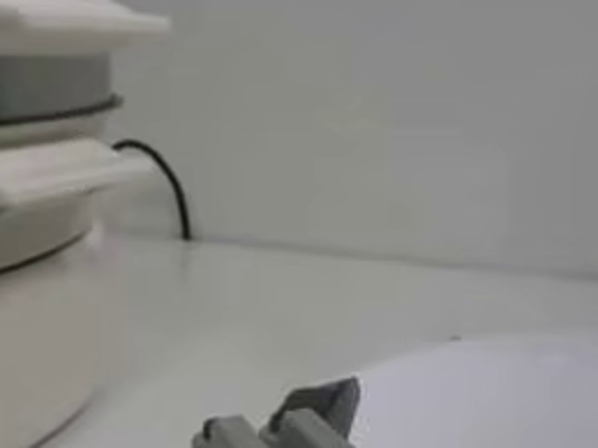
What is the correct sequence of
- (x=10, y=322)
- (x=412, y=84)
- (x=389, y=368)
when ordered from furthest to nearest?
(x=412, y=84)
(x=389, y=368)
(x=10, y=322)

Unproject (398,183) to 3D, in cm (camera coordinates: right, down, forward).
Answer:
(8.4, -3.4, 63.3)

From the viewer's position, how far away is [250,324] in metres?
0.52

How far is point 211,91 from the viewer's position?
0.67 metres

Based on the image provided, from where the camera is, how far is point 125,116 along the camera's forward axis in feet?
2.31

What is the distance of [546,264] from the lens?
0.61m

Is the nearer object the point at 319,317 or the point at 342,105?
the point at 319,317

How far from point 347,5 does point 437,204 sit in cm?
17.6

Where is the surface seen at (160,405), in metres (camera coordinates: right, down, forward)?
(-0.068, 0.094, 0.418)

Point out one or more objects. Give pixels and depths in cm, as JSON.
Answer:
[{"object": "plate", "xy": [486, 377], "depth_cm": 39.3}]

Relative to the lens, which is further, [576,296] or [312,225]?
[312,225]

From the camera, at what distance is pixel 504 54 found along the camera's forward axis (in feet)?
1.89

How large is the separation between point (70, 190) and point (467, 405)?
210 millimetres

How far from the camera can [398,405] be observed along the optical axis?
0.37m

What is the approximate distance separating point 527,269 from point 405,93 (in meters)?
0.18

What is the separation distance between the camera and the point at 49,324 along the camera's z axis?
0.36 meters

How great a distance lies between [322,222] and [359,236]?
34 mm

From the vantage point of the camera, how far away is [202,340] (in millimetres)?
499
